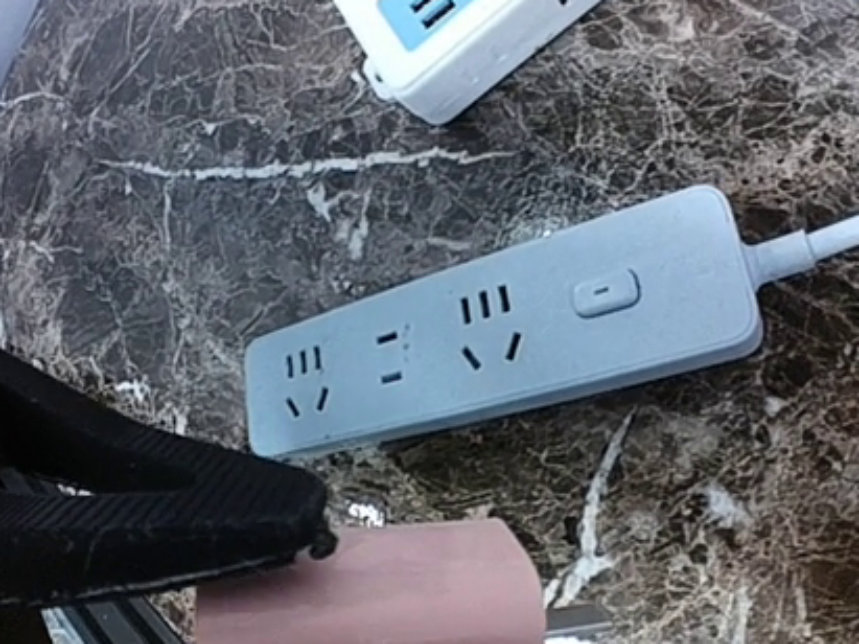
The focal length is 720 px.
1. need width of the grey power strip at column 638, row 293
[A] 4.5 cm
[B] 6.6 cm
A
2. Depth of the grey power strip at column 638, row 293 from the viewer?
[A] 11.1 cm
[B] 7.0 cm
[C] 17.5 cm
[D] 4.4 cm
C
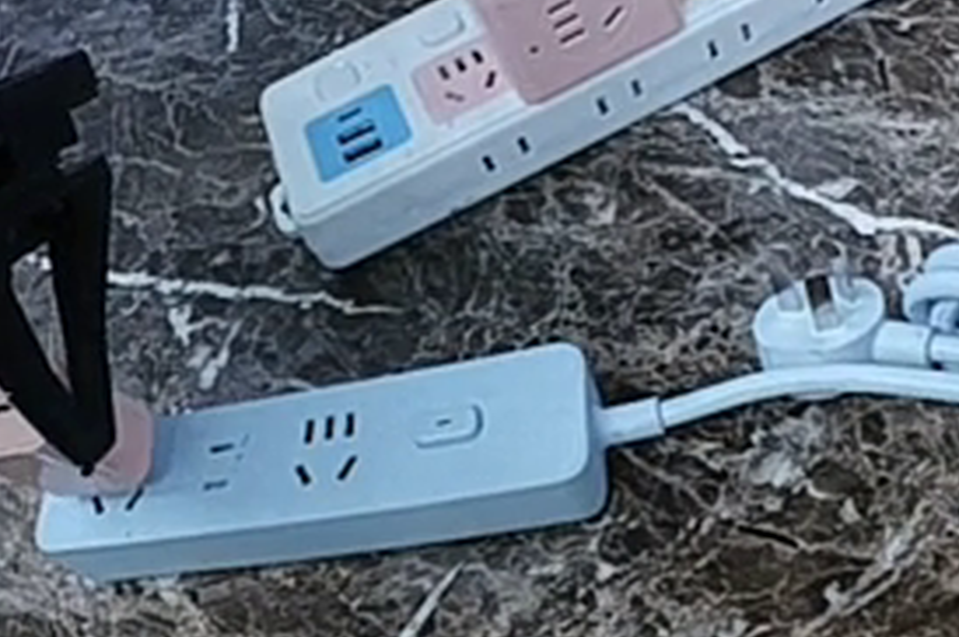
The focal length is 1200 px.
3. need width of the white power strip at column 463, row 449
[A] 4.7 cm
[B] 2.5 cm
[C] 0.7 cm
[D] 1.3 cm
A
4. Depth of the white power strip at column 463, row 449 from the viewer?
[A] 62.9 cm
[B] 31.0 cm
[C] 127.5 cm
B
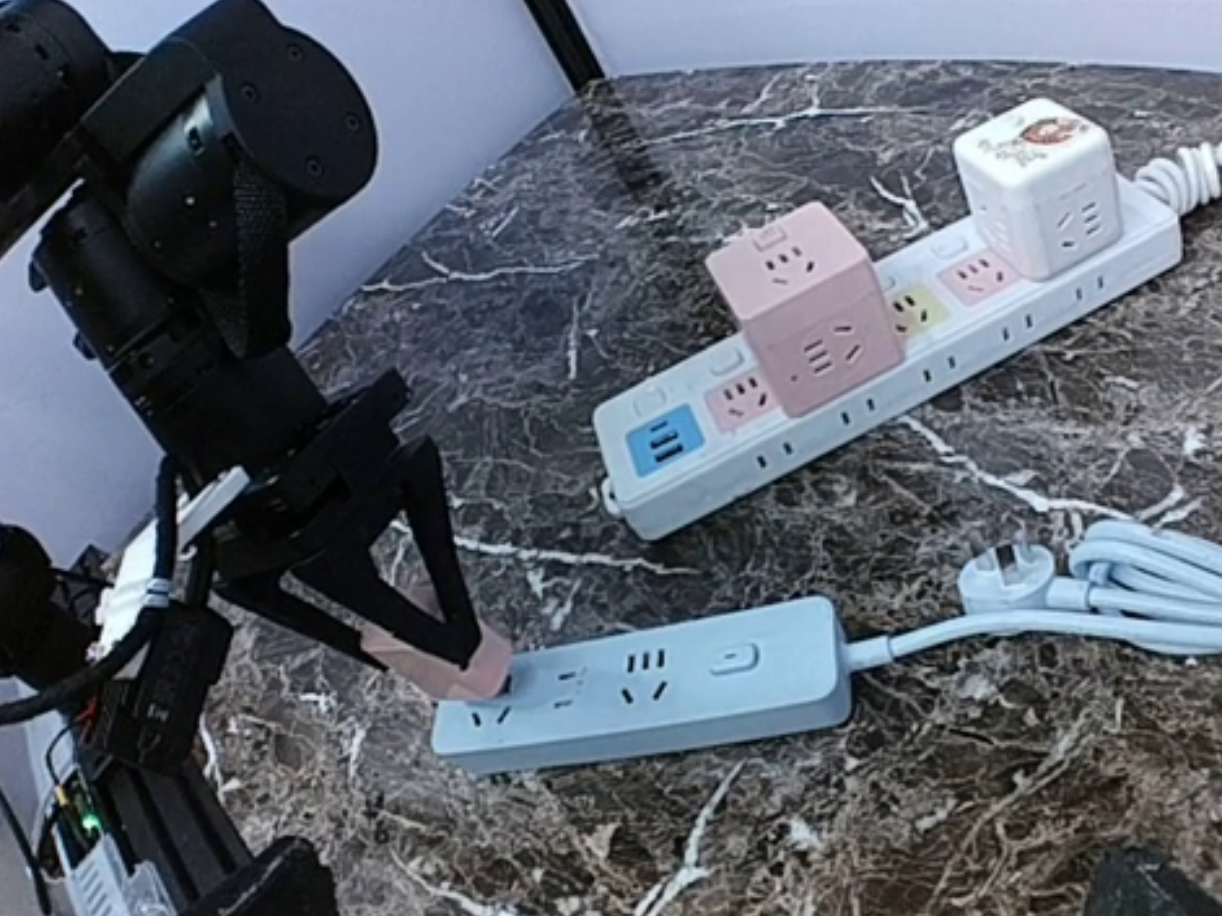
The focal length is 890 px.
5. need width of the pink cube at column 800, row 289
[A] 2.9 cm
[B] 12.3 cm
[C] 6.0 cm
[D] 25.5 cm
C
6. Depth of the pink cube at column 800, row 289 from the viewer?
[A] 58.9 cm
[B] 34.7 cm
B
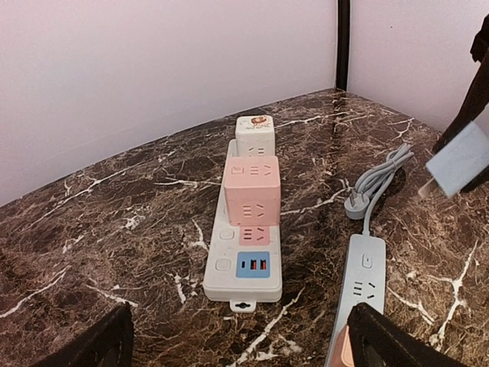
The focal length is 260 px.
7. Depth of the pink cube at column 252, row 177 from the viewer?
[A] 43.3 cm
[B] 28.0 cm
B
